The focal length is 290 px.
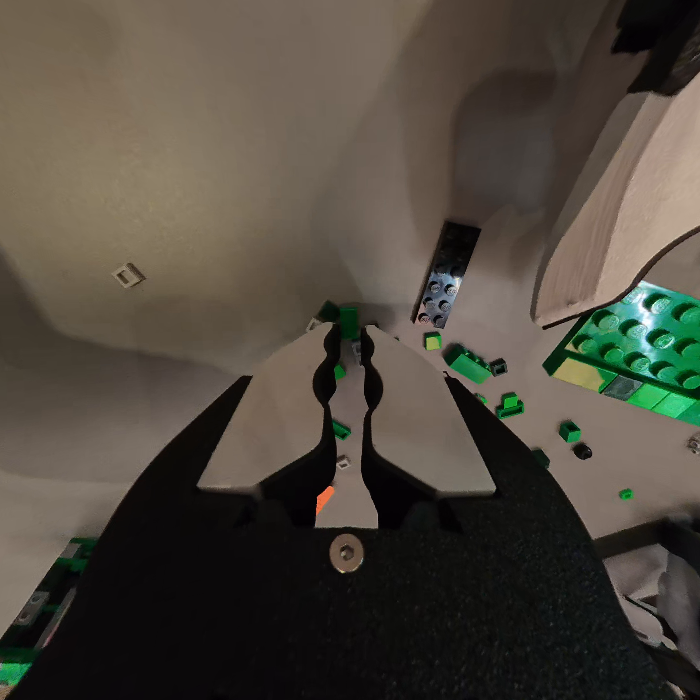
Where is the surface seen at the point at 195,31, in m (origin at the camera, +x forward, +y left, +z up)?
(0.093, 0.049, 0.101)

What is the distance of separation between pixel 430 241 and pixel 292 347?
78mm

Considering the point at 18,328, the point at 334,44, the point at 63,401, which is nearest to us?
the point at 334,44

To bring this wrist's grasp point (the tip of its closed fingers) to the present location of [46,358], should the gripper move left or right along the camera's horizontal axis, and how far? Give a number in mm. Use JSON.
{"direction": "left", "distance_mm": 149}

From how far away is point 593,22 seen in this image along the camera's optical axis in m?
0.10

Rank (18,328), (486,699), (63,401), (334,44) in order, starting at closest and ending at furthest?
(486,699)
(334,44)
(18,328)
(63,401)

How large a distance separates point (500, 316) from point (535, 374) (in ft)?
0.16

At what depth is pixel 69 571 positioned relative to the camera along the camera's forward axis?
203mm

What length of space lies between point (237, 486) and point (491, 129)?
14.6 centimetres

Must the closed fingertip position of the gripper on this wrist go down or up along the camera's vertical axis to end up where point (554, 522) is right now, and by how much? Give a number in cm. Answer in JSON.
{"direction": "down", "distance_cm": 4.3}

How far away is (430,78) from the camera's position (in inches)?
4.06

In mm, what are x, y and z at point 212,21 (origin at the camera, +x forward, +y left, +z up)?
(93, 43, 104)

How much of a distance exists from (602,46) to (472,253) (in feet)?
0.25

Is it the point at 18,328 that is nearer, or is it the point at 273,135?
the point at 273,135

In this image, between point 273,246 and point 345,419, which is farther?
point 345,419

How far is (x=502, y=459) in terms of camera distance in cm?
6.9

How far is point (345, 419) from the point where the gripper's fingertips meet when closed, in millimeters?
63

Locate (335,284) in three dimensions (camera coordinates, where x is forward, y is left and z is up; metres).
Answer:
(0.137, 0.007, 0.031)

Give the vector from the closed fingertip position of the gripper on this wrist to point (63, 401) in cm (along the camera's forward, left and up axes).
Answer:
(1.4, 15.4, -3.7)

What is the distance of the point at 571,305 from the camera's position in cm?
7.9

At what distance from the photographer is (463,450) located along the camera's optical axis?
0.234 ft

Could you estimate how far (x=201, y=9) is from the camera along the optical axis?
91 mm

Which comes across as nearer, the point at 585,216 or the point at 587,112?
the point at 585,216

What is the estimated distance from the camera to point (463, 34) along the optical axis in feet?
0.32

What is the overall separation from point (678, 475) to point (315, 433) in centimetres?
32.1

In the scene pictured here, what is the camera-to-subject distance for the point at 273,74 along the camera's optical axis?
10.0cm
